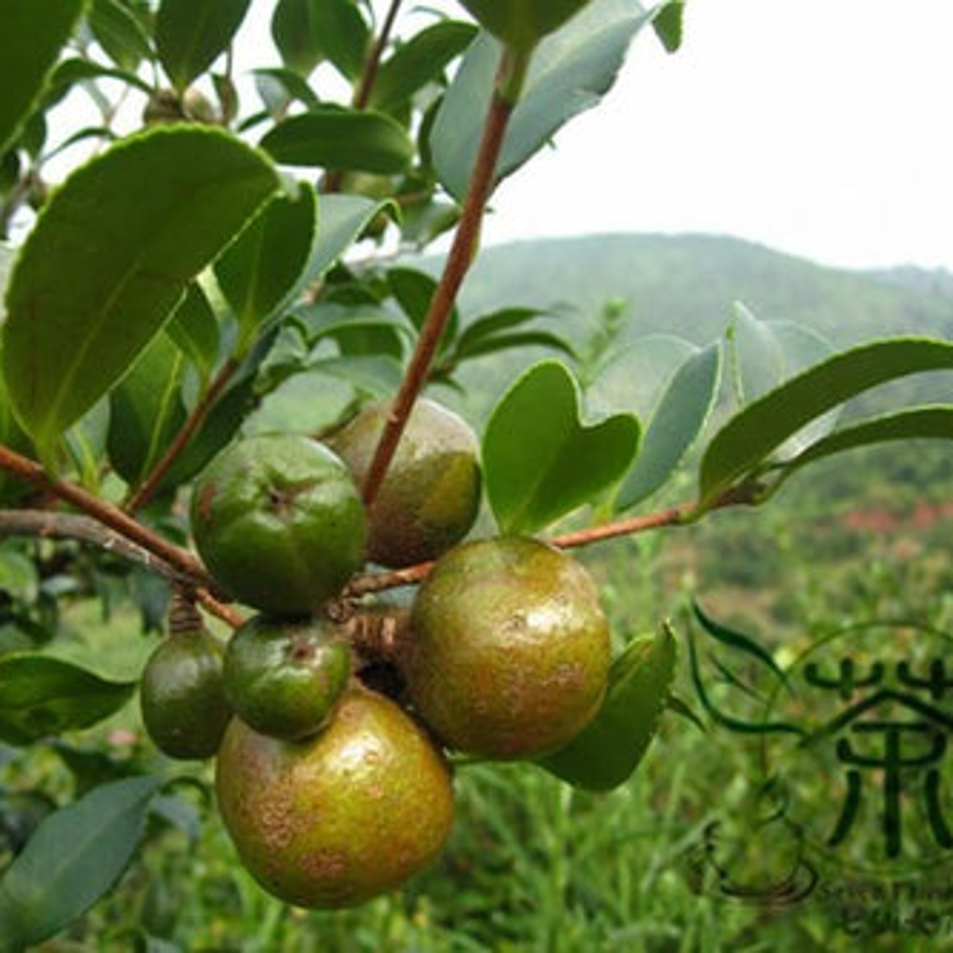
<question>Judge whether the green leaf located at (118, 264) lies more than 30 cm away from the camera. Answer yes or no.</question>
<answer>No</answer>
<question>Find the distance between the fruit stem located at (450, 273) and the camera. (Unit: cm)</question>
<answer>~24.1 cm</answer>
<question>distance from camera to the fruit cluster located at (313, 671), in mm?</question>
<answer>~261 mm</answer>
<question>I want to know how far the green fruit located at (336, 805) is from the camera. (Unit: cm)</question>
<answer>~26.5 cm</answer>
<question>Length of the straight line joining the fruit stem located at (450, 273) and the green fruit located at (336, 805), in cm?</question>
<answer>~8.4 cm</answer>
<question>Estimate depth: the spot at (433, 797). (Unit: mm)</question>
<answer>~273 mm</answer>
